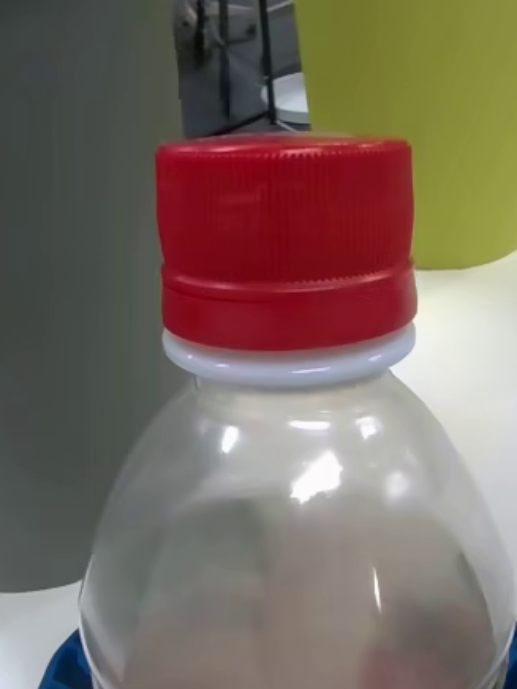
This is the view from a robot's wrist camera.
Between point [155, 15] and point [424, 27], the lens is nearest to point [155, 15].
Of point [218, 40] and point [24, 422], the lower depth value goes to point [24, 422].
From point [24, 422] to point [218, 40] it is 125.6 inches.
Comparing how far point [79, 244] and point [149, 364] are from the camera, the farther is point [149, 364].
